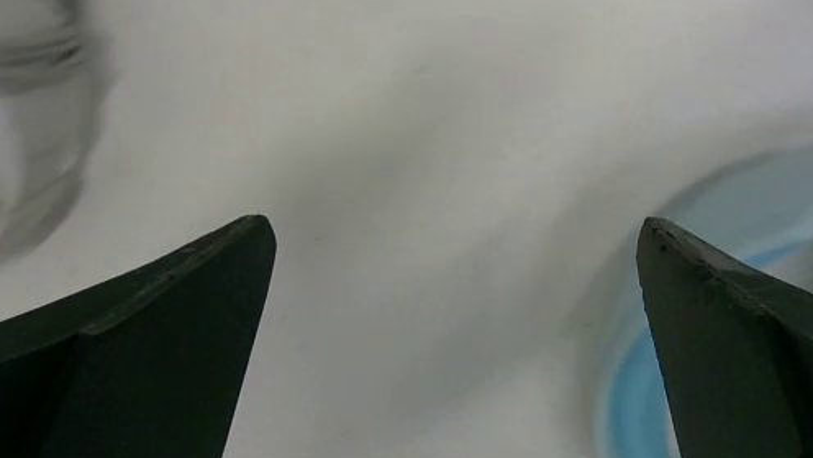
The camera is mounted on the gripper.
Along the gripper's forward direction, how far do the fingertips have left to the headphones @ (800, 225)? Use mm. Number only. 44
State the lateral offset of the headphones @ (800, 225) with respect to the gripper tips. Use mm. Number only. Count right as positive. +122
